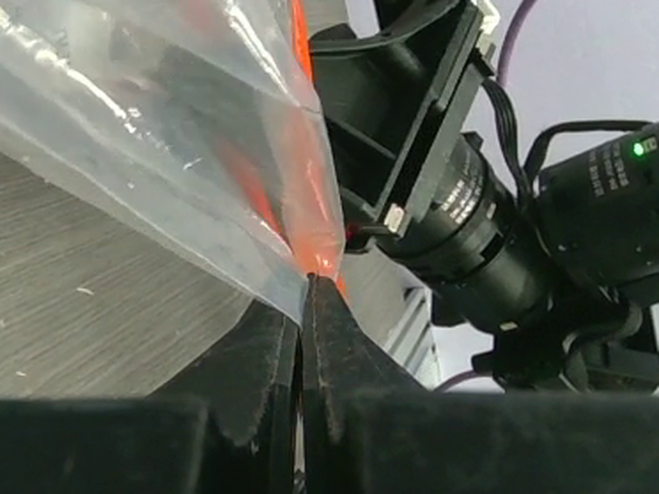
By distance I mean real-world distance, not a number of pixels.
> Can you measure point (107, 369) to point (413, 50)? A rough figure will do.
19 centimeters
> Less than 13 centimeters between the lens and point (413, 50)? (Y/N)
N
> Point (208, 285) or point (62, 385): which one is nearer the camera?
point (62, 385)
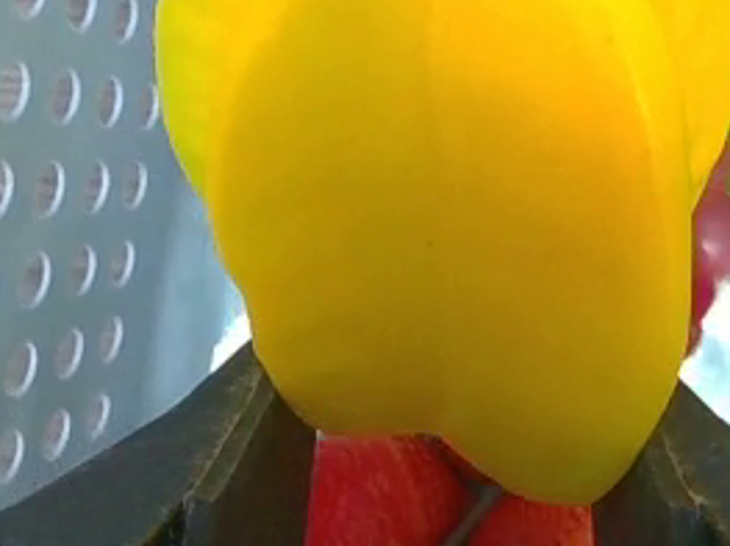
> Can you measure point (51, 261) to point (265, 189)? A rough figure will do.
10 centimeters
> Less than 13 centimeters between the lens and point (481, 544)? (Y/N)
N
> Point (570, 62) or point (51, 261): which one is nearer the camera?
point (570, 62)
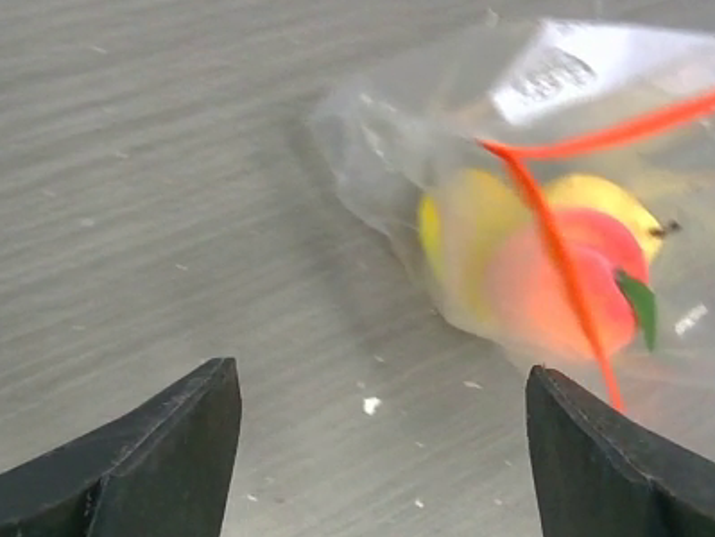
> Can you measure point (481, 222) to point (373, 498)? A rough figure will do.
17 centimeters
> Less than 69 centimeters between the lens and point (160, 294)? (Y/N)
Y
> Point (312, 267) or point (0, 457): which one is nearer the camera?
point (0, 457)
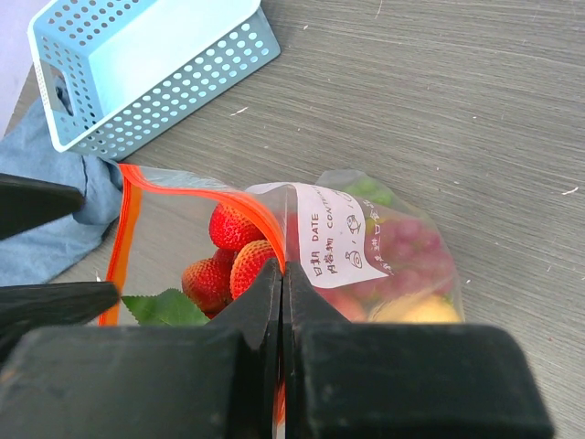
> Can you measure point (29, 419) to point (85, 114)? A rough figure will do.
54 centimeters
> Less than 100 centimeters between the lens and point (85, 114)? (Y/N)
Y
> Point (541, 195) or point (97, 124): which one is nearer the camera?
point (541, 195)
